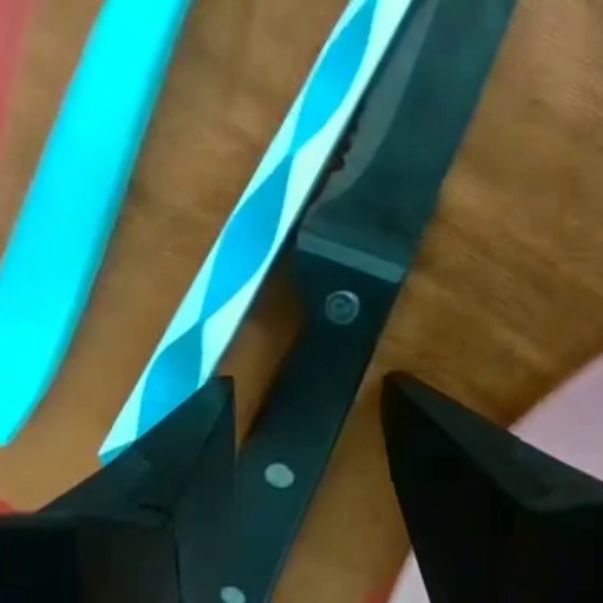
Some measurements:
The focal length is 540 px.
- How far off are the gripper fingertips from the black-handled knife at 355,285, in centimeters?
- About 2.8 cm.
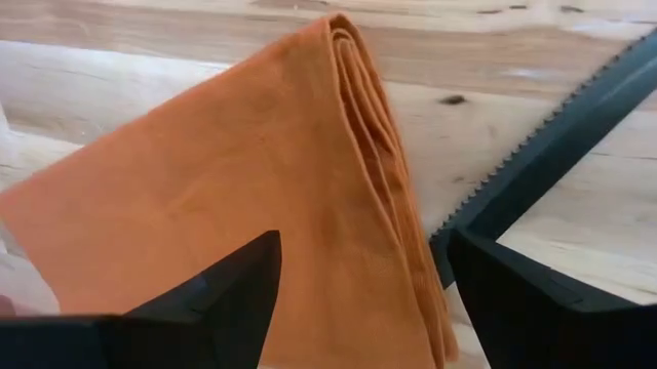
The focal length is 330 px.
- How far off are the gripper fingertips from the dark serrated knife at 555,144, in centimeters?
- About 6.3 cm.
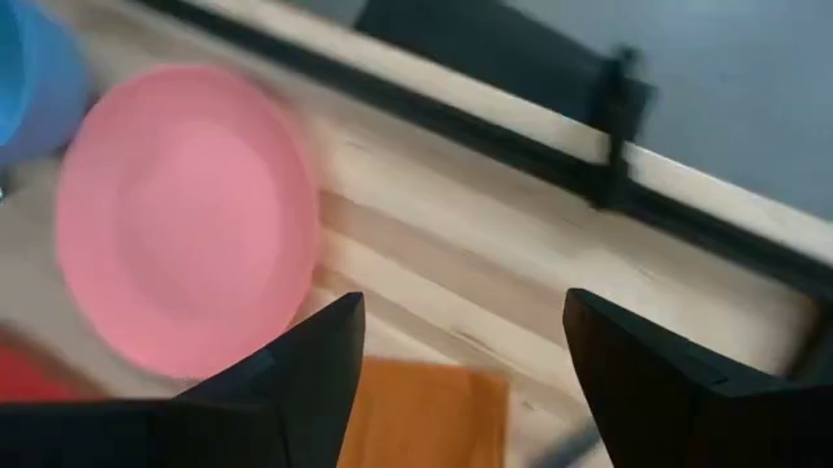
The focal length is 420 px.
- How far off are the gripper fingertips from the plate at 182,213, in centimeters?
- About 32.0 cm.
